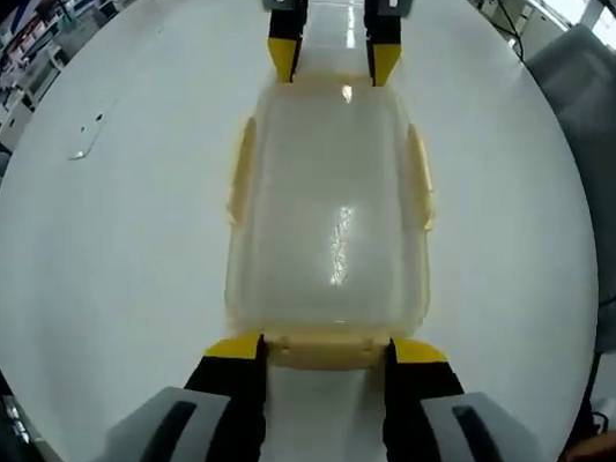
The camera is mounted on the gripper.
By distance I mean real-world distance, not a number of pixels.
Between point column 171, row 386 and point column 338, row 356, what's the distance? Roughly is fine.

My estimate is 11 centimeters.

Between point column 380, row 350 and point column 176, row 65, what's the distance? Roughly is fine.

My estimate is 32 centimeters.

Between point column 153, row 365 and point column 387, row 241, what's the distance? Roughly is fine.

My estimate is 17 centimeters.

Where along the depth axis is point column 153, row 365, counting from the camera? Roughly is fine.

The camera is 12 centimeters from point column 153, row 365.

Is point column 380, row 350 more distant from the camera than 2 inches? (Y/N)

Y

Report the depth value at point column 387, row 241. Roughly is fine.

Around 13 centimeters.

